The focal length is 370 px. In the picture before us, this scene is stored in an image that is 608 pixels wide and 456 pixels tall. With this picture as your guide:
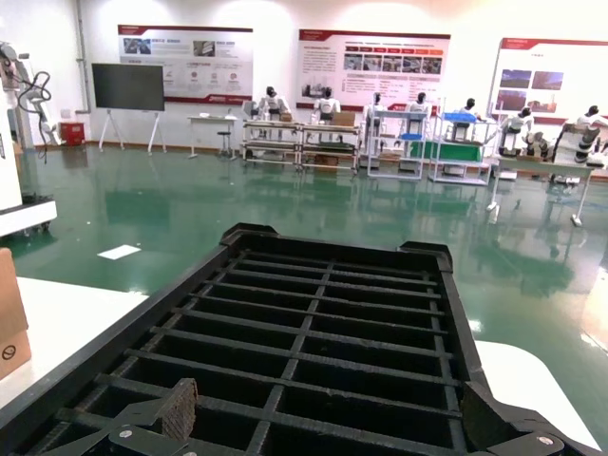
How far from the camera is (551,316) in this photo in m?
2.285

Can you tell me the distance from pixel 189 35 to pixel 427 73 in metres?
4.100

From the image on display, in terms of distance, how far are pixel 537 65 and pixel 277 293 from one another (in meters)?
6.853

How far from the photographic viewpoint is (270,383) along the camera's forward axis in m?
0.313

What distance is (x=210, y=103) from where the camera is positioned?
21.809 feet

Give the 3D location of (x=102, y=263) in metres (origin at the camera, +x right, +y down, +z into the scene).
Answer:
(-1.412, 0.231, 2.559)

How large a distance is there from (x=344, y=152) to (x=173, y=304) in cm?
577.0

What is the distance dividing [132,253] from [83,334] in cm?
235.8

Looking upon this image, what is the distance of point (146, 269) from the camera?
8.175ft

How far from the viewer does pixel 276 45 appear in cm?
628.3

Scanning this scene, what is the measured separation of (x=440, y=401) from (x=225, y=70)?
700.7 centimetres

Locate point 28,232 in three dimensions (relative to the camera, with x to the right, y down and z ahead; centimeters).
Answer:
(-225.2, 1.6, 299.0)

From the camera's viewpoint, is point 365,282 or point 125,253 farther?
point 125,253

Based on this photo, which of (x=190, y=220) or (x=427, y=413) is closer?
(x=427, y=413)

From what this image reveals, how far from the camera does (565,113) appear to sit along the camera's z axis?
5.760 m

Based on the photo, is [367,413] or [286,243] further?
[286,243]

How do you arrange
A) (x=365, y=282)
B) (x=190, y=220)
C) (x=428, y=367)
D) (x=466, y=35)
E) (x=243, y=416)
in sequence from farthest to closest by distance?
(x=466, y=35) > (x=190, y=220) > (x=365, y=282) > (x=428, y=367) > (x=243, y=416)

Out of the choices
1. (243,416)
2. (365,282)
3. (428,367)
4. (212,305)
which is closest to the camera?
(243,416)

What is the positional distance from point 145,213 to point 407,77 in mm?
4670

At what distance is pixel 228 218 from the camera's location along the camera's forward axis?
3.650 metres

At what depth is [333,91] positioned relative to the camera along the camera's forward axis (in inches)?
249.61

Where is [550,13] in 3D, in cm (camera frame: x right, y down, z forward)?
(368.7, -326.7, 554.7)

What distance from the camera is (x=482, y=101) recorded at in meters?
5.954
